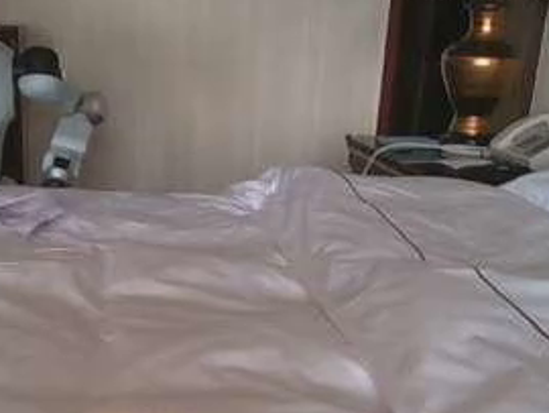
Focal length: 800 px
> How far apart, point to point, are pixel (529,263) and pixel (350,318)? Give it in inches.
11.5 in.
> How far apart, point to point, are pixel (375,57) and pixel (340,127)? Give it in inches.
13.0 in.
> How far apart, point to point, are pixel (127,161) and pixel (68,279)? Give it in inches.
100.9 in.
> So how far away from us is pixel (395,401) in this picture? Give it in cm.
73.7 cm.
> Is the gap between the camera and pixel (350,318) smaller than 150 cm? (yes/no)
Yes.
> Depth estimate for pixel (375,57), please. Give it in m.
3.680 m.
